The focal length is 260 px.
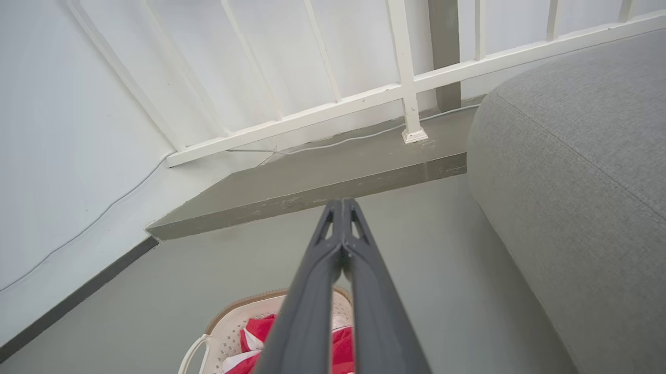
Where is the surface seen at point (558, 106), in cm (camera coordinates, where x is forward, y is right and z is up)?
(30.9, 28.5, 10.1)

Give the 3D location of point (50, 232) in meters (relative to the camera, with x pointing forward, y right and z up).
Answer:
(0.751, -0.881, -0.146)

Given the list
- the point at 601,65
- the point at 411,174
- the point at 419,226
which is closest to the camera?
the point at 601,65

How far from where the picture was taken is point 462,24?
79.4 cm

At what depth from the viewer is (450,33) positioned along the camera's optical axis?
2.647 feet

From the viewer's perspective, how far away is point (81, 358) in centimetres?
65.5

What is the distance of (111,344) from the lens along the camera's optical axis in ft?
2.173

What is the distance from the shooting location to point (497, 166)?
38.8 centimetres

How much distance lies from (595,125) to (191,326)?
0.848m

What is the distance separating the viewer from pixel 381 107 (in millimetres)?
1005

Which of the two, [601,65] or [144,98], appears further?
[144,98]

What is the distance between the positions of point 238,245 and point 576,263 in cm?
79.5

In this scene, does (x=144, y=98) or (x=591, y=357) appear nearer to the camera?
(x=591, y=357)

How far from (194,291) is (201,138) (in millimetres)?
549

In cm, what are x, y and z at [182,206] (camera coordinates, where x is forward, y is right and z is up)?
(97.7, -58.0, -8.0)

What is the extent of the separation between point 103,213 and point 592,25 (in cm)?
160.4

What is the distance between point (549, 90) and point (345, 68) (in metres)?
0.711

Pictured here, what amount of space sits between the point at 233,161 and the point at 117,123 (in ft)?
1.294

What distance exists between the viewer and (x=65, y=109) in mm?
691

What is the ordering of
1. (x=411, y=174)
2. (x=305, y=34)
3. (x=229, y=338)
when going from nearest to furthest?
(x=229, y=338)
(x=411, y=174)
(x=305, y=34)

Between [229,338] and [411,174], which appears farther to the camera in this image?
[411,174]

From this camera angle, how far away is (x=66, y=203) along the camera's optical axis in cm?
75.6

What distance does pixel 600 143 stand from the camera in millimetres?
249
